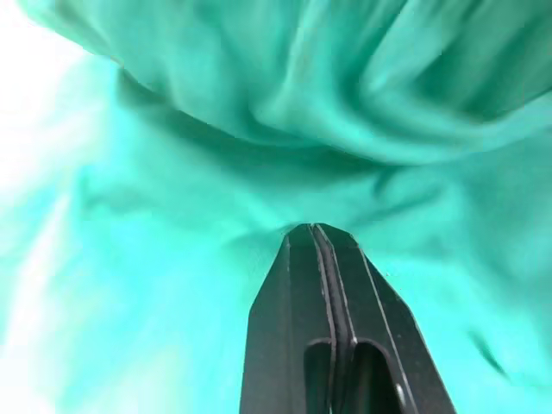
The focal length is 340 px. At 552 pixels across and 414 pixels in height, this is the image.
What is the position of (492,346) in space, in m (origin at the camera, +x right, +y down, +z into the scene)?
(0.058, 0.037, 0.090)

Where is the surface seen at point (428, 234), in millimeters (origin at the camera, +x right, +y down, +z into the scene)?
(45, 8, 100)

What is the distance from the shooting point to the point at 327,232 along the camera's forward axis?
0.081m

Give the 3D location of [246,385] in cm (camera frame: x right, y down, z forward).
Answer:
(-0.5, 3.1, 5.9)

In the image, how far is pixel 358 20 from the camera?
64 mm

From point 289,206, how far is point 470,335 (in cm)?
6.3

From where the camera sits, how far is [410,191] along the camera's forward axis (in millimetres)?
101

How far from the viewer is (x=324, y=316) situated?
2.38 inches

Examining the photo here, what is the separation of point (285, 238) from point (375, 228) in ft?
0.110

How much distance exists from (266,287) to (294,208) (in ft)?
0.133

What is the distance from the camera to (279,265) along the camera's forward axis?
0.247ft

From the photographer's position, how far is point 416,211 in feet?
0.329

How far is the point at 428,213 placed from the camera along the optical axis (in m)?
0.100

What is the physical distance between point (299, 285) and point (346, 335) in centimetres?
1.3

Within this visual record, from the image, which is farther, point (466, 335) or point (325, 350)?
point (466, 335)

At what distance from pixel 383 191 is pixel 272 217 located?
0.116 feet

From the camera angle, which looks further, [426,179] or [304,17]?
[426,179]

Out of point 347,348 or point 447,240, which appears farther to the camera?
point 447,240

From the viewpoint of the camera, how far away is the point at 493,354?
3.54 inches

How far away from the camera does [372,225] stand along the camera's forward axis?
10.2 cm

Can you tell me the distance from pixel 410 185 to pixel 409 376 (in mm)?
60
